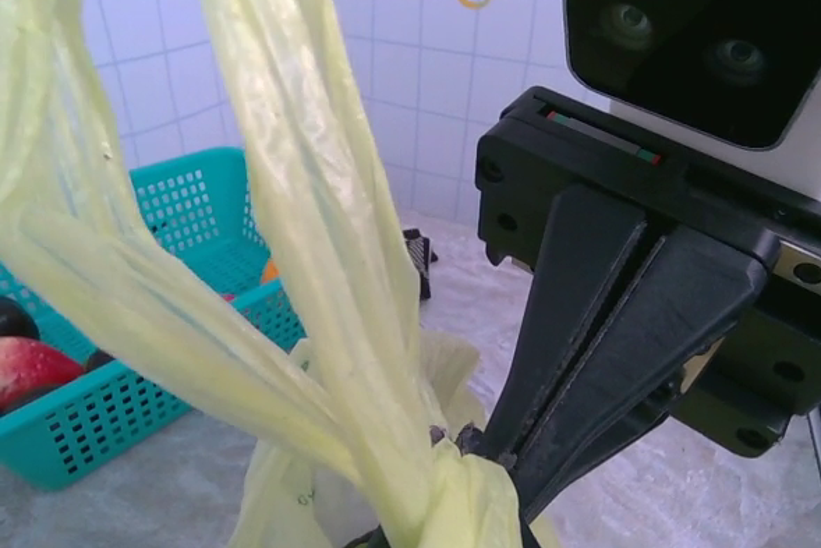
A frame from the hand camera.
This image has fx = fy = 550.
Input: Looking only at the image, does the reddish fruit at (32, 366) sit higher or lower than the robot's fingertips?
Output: Higher
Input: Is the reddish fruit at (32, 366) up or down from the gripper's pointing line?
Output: down
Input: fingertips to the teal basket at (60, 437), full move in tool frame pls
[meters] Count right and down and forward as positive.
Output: [-0.245, 0.177, 0.184]
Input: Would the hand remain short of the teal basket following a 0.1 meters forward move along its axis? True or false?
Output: True
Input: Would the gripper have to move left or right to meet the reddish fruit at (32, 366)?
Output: left
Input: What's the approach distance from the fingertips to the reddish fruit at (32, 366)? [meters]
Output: 0.256
